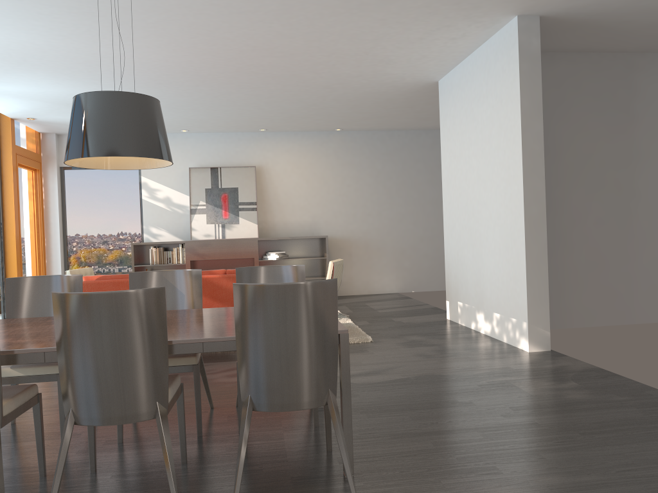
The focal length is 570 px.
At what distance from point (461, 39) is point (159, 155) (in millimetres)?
4033

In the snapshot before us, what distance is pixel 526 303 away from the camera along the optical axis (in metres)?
5.34

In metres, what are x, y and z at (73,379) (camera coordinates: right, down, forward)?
(-1.09, 0.59, 2.42)

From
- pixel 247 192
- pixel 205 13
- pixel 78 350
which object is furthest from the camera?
pixel 247 192

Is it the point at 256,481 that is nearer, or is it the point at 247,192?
the point at 256,481

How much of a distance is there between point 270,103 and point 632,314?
5.54m

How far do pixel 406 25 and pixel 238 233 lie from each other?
225 inches

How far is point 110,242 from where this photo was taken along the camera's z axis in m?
10.4

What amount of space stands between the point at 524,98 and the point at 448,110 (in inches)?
76.7

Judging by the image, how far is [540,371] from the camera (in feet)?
15.0

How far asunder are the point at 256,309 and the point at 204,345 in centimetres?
37

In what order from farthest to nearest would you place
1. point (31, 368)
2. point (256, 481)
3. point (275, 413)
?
point (275, 413) > point (31, 368) > point (256, 481)

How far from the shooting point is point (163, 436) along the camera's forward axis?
248 centimetres

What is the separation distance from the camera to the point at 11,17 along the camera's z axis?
16.1 feet

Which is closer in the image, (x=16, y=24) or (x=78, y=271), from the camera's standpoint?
(x=16, y=24)

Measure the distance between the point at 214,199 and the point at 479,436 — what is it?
25.9 ft

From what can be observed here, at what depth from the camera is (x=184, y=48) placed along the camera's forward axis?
5.87m

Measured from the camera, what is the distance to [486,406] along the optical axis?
3.75 m

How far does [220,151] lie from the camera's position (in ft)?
34.7

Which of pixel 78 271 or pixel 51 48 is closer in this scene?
pixel 51 48

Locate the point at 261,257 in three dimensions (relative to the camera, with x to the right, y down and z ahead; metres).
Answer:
(-1.24, 0.30, 10.53)

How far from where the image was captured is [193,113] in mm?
8871

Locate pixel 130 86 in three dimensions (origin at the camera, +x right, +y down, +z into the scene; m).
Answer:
(-2.52, -1.97, 7.24)
